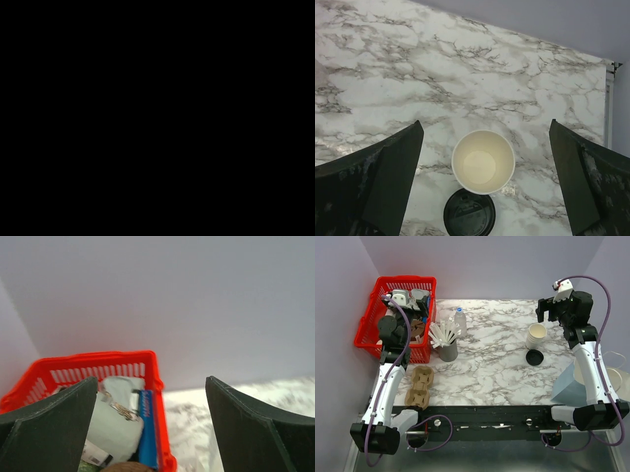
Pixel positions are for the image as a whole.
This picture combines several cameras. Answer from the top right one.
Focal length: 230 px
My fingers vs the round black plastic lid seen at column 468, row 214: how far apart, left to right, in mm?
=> left by 40 millimeters
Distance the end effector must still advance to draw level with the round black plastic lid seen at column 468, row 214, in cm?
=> 2.2 centimeters
